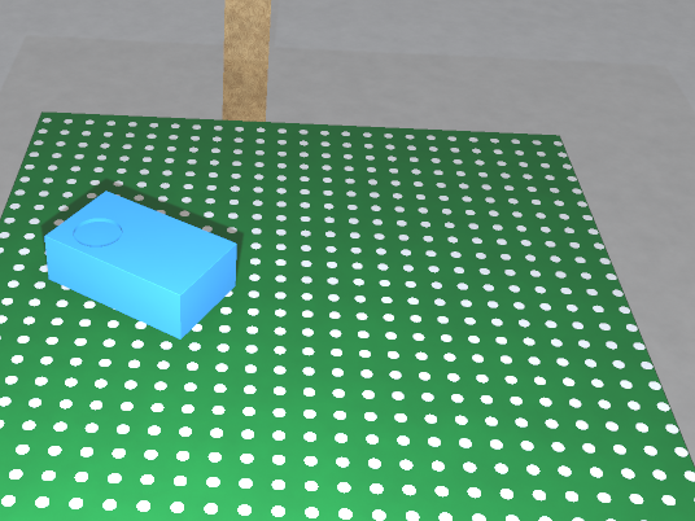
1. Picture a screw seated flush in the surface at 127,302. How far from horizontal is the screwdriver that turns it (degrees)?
0
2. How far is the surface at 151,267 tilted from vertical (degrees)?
90
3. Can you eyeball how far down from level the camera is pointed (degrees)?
38
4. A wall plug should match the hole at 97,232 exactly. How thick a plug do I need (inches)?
2
